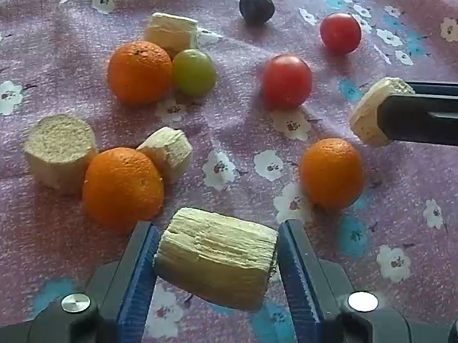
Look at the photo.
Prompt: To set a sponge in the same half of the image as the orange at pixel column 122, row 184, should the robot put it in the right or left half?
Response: left

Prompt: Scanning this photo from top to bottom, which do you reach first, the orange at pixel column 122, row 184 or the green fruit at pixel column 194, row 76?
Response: the green fruit

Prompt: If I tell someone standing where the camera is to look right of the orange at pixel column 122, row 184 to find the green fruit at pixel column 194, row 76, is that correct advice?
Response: yes

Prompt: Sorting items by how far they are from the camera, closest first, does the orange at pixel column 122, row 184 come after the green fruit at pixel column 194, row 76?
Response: no

